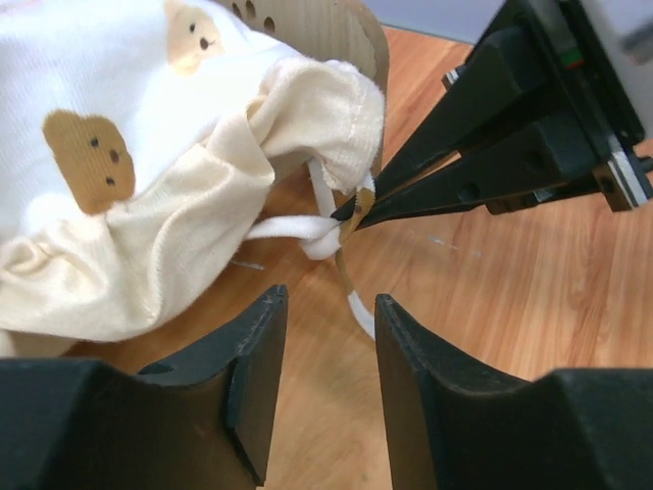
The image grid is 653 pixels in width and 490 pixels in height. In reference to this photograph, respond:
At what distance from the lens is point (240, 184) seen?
167mm

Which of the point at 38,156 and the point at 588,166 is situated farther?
the point at 38,156

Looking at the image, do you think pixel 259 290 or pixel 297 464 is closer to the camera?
pixel 297 464

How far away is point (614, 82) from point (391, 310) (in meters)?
0.095

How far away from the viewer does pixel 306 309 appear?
273mm

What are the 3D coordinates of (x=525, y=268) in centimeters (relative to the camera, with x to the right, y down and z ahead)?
(13.8, 1.5, 28.4)

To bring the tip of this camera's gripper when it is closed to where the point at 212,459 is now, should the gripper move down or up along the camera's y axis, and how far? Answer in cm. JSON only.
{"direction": "down", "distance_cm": 1.7}

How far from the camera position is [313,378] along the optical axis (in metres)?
0.246

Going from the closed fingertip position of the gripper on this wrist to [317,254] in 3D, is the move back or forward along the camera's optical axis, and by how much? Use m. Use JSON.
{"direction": "forward", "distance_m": 0.063}

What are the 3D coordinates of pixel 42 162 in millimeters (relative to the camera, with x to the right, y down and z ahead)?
(-109, -32, 148)

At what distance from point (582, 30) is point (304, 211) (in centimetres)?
23.2

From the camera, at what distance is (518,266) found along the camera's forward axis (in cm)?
28.5

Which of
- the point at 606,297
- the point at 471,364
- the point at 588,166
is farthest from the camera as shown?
the point at 606,297

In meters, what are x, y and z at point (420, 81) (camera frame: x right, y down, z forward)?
(0.095, -0.180, 0.427)

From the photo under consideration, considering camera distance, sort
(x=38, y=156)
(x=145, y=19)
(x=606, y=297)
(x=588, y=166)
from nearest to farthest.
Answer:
(x=588, y=166) → (x=38, y=156) → (x=145, y=19) → (x=606, y=297)

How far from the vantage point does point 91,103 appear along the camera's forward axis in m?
0.147

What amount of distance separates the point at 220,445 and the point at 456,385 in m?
0.040

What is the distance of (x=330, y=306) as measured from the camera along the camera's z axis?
0.898 feet

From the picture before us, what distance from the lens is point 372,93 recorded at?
0.528 feet

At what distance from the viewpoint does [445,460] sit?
0.063m

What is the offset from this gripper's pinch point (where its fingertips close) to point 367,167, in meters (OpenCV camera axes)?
(0.016, -0.053, 0.020)

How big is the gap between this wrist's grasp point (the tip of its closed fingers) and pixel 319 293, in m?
0.132

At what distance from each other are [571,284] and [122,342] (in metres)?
0.309

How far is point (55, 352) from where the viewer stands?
0.180 meters

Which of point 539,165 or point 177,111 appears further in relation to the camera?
point 177,111

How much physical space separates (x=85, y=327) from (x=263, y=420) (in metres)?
0.093

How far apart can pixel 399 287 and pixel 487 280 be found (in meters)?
0.062
